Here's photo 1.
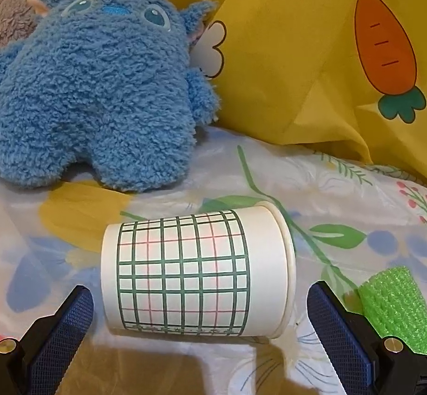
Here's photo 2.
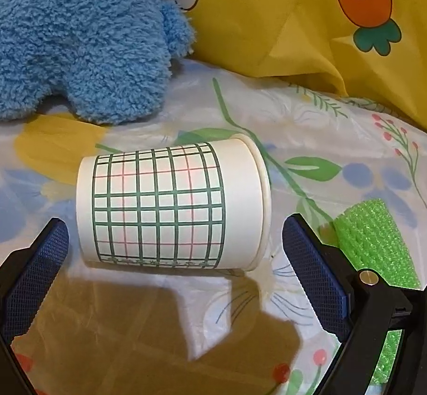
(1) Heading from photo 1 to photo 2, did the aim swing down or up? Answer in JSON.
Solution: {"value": "down"}
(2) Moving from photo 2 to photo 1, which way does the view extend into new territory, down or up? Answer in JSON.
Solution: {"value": "up"}
